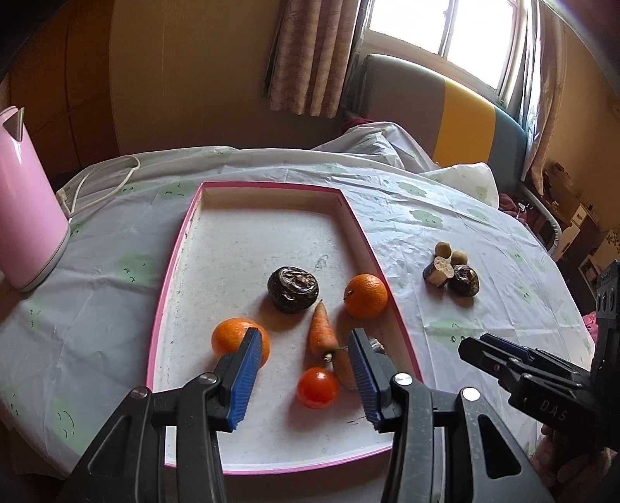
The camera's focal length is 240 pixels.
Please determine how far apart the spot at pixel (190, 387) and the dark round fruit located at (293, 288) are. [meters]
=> 0.129 m
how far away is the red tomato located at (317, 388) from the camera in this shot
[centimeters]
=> 13.9 cm
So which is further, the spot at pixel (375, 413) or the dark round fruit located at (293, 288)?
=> the dark round fruit located at (293, 288)
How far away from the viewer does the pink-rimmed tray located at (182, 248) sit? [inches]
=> 8.2 in
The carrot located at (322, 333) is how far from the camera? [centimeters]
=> 17.4 cm
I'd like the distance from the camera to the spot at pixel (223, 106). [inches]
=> 38.1 in
